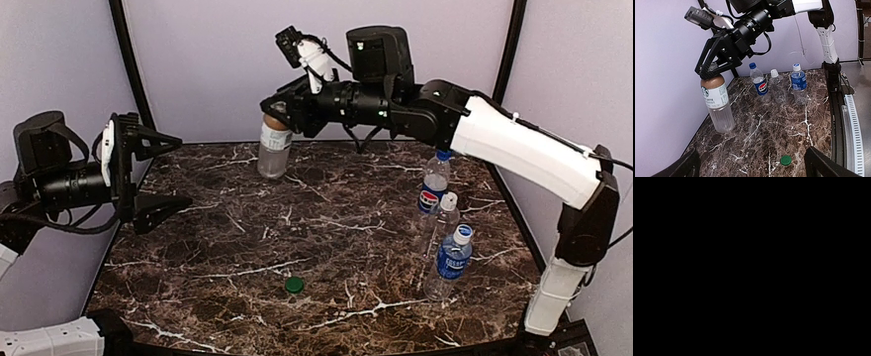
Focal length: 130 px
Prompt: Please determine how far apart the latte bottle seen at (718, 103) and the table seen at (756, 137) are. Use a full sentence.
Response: Measured point to point, the latte bottle seen at (718, 103) and the table seen at (756, 137) are 13.7 inches apart.

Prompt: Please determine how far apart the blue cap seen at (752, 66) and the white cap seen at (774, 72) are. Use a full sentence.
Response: Measured point to point, the blue cap seen at (752, 66) and the white cap seen at (774, 72) are 4.1 inches apart.

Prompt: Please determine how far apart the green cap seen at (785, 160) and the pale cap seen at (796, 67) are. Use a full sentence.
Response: Measured point to point, the green cap seen at (785, 160) and the pale cap seen at (796, 67) are 14.1 inches apart.

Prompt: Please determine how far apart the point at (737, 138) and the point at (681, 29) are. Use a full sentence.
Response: Measured point to point, the point at (737, 138) and the point at (681, 29) are 28.2 inches apart.

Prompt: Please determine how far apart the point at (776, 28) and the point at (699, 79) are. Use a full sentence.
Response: Measured point to point, the point at (776, 28) and the point at (699, 79) are 24.0 inches apart.

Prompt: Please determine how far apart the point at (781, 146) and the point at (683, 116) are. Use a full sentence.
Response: Measured point to point, the point at (781, 146) and the point at (683, 116) are 21.6 inches apart.

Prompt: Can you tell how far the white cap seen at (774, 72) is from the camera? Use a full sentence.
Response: Seen from the camera, the white cap seen at (774, 72) lies at a depth of 21.8 inches.

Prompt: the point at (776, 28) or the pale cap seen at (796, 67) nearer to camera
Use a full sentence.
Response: Checking the point at (776, 28) against the pale cap seen at (796, 67), the one with less depth is the pale cap seen at (796, 67).

